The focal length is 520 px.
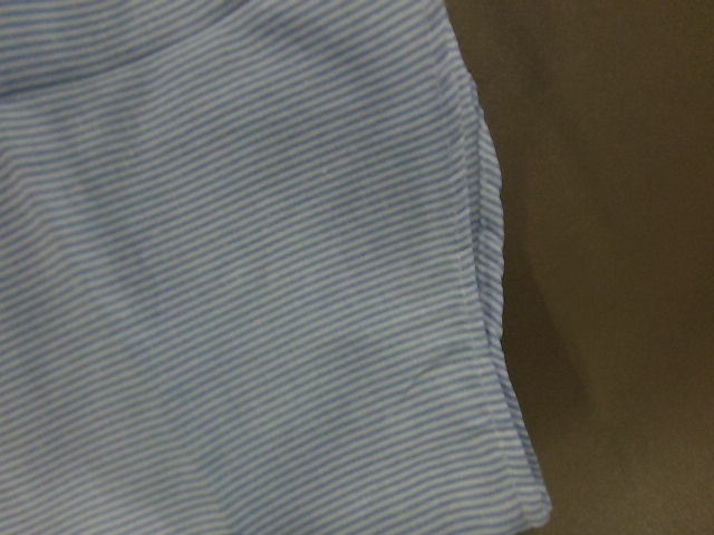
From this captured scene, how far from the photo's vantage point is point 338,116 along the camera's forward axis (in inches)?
5.69

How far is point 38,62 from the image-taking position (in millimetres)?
141

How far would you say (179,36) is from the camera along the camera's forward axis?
0.481 feet

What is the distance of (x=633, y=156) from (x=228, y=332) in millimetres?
131

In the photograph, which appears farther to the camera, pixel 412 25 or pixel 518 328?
pixel 518 328

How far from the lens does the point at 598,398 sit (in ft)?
0.52

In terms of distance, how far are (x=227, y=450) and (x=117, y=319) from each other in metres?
0.05

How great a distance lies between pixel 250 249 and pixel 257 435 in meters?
0.05

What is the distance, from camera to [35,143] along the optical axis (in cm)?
14.2

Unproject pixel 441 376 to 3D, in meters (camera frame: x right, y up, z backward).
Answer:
(0.024, -0.032, -0.149)

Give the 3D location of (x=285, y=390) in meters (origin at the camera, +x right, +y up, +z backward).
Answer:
(-0.021, -0.036, -0.150)

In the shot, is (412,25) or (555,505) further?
(555,505)

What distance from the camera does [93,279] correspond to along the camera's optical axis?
0.14 meters

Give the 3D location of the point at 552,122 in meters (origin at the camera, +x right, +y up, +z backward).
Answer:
(0.058, 0.043, -0.155)

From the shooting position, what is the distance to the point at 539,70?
0.506 feet

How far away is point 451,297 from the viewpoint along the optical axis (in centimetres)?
15.0

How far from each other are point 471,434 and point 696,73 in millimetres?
126

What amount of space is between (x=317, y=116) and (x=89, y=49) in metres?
0.07

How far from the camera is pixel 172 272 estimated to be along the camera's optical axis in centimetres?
14.6

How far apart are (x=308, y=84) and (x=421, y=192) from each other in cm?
4.4
